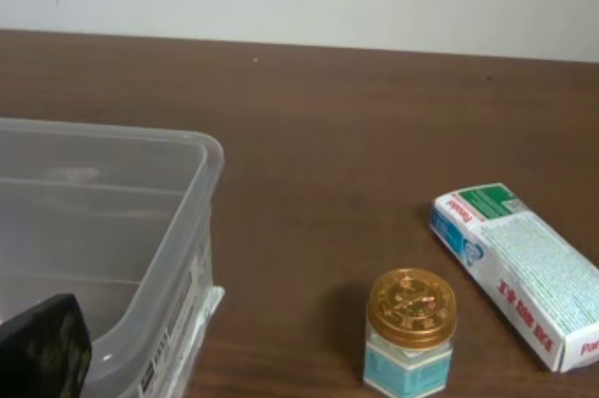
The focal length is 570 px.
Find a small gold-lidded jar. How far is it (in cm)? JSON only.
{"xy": [411, 309], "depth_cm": 24.8}
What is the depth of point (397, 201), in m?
0.398
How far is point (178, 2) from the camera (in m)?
0.609
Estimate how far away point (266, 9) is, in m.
0.609
